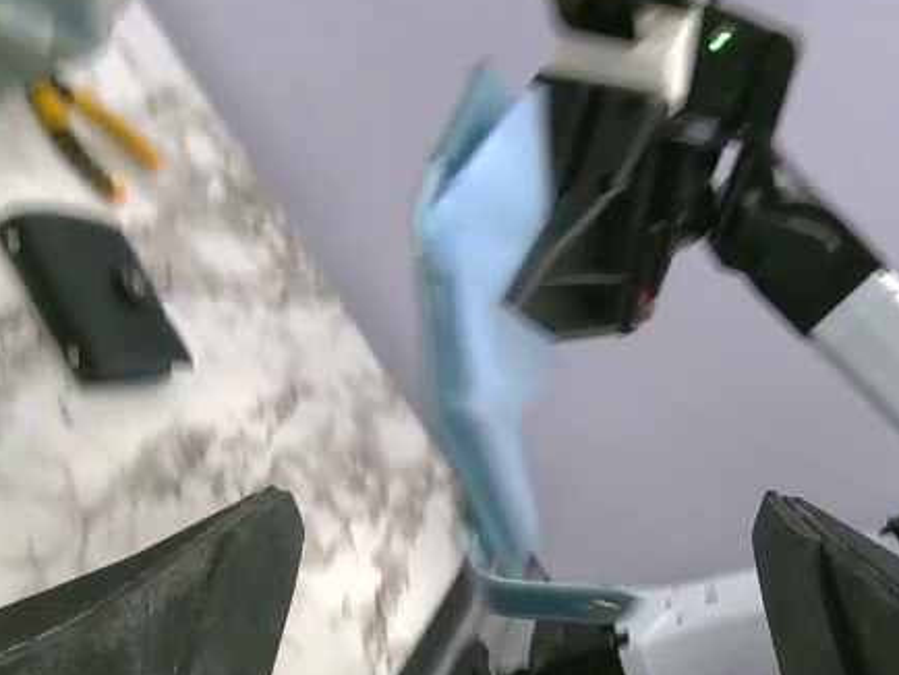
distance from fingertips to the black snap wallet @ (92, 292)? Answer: Looks like 41.0 centimeters.
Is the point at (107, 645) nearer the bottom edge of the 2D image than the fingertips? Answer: Yes.
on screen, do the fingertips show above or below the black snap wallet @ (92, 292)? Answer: In the picture, the fingertips are below the black snap wallet @ (92, 292).
